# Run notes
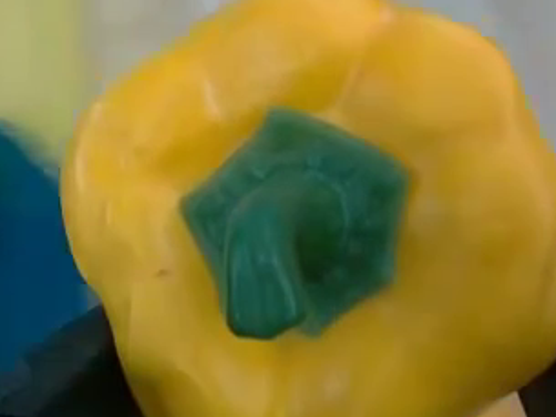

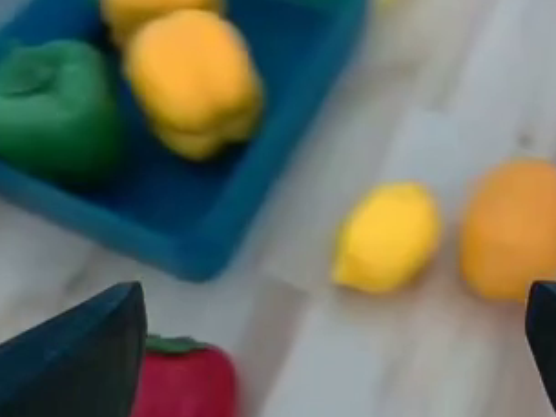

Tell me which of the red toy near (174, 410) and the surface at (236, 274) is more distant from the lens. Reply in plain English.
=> Ranking the red toy near (174, 410) and the surface at (236, 274) by depth, the farther comes out as the surface at (236, 274).
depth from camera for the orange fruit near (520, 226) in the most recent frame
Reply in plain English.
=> The z-distance from the camera to the orange fruit near (520, 226) in the most recent frame is 27.8 cm.
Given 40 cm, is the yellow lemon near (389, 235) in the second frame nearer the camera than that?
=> Yes
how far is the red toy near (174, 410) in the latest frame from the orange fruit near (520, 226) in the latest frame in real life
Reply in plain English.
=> The vector from the orange fruit near (520, 226) in the latest frame to the red toy near (174, 410) in the latest frame has a length of 17.7 cm.
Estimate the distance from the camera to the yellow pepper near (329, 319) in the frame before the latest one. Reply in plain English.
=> Measured from the camera, the yellow pepper near (329, 319) in the frame before the latest one is 6.8 cm away.
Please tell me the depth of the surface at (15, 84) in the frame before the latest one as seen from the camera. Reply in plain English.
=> The scene depth at the surface at (15, 84) in the frame before the latest one is 34.2 cm.
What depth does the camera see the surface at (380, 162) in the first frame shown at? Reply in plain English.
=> Measured from the camera, the surface at (380, 162) in the first frame shown is 6.9 cm away.
